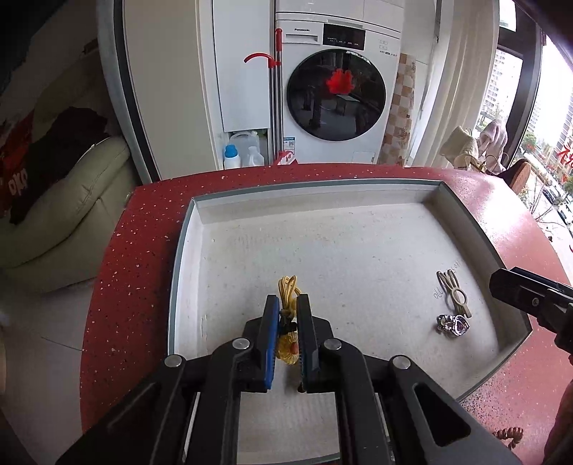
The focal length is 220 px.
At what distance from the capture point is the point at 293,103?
87.0 centimetres

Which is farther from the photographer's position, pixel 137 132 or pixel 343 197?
pixel 137 132

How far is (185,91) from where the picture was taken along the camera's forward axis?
1.748ft

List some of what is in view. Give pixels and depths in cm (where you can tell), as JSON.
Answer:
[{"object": "yellow hair tie", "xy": [287, 297]}, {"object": "shallow white tray", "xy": [308, 188], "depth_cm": 20.4}]

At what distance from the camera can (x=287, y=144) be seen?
103.0cm

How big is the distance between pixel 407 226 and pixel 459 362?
14.9cm

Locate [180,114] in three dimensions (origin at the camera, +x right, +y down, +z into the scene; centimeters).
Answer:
(-37.2, -44.5, 59.5)

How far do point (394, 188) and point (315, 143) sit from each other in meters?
0.945

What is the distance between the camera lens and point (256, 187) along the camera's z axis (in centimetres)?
19.8

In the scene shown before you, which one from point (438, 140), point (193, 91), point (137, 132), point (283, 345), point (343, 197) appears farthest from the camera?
point (438, 140)

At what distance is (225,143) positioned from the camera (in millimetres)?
972

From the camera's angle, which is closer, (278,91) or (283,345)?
(283,345)

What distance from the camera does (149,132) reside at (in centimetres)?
61.1

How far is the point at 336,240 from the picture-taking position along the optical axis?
200 mm

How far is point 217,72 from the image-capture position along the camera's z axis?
2.352 ft

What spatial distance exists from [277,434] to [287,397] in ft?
0.090

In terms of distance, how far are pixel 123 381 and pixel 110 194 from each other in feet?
2.337

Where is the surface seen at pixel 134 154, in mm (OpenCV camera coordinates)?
(-616, -360, 671)
